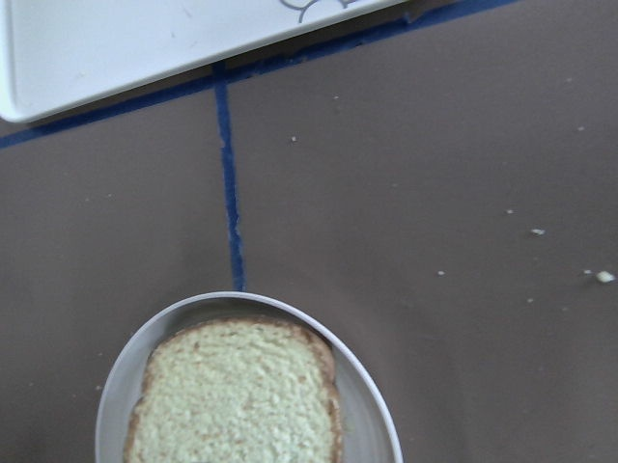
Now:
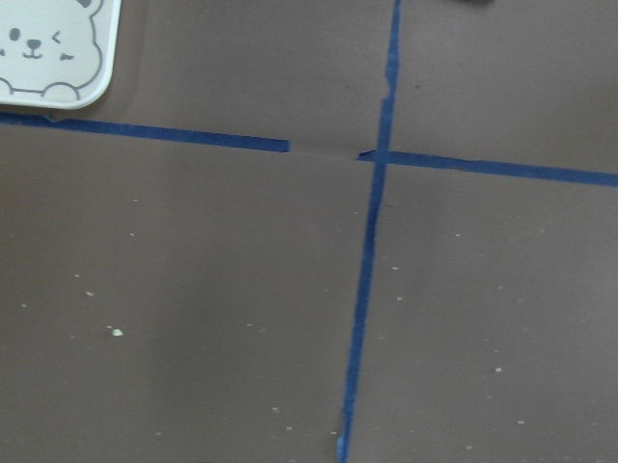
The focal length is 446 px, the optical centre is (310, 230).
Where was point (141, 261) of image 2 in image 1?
[606, 164]
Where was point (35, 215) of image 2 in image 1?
[421, 149]
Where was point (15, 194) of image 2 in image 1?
[387, 131]
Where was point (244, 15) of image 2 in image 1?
out of view
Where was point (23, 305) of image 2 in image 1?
[441, 271]
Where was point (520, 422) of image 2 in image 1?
out of view
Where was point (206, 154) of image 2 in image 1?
out of view
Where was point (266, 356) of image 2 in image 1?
out of view
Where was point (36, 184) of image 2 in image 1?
[411, 110]
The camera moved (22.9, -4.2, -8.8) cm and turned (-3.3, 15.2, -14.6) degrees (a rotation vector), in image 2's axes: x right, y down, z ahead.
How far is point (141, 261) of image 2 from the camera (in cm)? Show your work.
Match in image 1: (606, 164)
Lens distortion: small
Corrected for the turn = (606, 164) rotated by (3.3, -15.2, 14.6) degrees = (469, 202)
Shift in x = 469 - 141 = 328 px
Pixels from centre = 469 - 310 = 159 px
Depth = (focal length * move right - pixels from centre * move ahead) / shift = (446 * 22.9 - 159 * (-8.8)) / 328 = (10213.4 - (-1399.2)) / 328 = 11612.6 / 328 = 35.4 cm
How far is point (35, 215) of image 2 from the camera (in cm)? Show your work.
Match in image 1: (421, 149)
Lens distortion: small
Corrected for the turn = (421, 149) rotated by (3.3, -15.2, 14.6) degrees = (322, 141)
Shift in x = 322 - 35 = 287 px
Pixels from centre = 322 - 310 = 12 px
Depth = (focal length * move right - pixels from centre * move ahead) / shift = (446 * 22.9 - 12 * (-8.8)) / 287 = (10213.4 - (-105.6)) / 287 = 10319 / 287 = 36.0 cm
